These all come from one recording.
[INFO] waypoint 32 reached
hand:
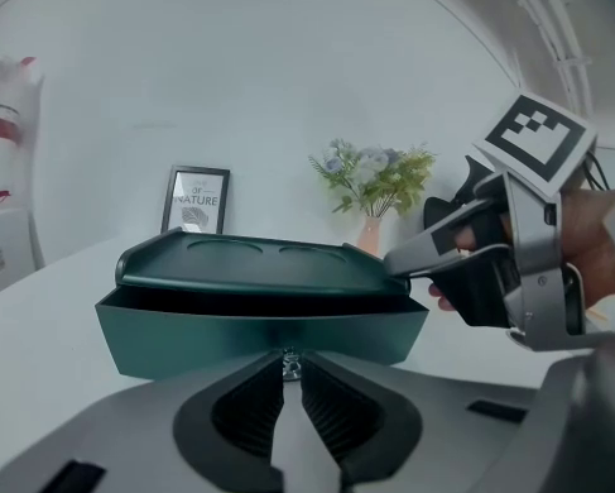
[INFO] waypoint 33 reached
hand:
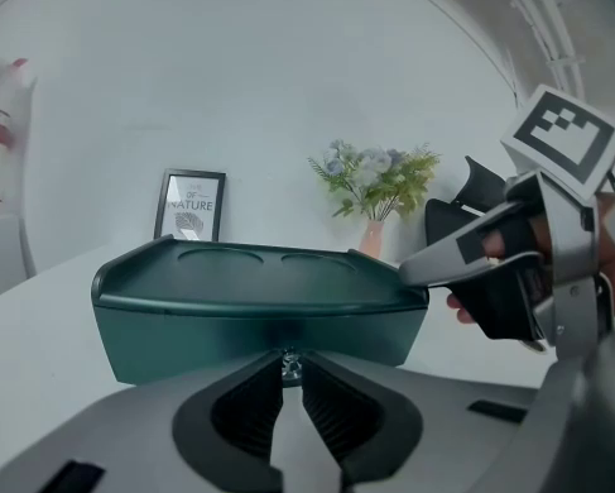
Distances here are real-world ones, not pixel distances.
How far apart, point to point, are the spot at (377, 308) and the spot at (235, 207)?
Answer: ~42.7 cm.
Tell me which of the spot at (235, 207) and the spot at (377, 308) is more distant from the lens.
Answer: The spot at (235, 207).
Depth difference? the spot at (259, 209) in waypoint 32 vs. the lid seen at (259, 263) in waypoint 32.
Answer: ~33.8 cm.
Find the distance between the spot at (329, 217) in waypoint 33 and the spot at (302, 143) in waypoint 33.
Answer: ~22.0 cm.
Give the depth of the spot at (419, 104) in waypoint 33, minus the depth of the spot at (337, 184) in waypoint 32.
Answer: 12.1 cm.
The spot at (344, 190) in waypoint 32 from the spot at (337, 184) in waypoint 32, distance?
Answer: ~9.0 cm.
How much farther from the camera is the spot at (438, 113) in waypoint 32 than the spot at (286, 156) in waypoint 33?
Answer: 13.6 cm.
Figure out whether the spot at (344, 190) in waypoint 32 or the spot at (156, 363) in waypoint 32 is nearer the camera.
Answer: The spot at (156, 363) in waypoint 32.
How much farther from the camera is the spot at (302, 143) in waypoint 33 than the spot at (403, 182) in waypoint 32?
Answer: 6.7 cm.
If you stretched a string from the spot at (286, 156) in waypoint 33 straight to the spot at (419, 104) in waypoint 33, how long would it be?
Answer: ~56.7 cm.
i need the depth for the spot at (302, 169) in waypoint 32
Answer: ~51.6 cm.
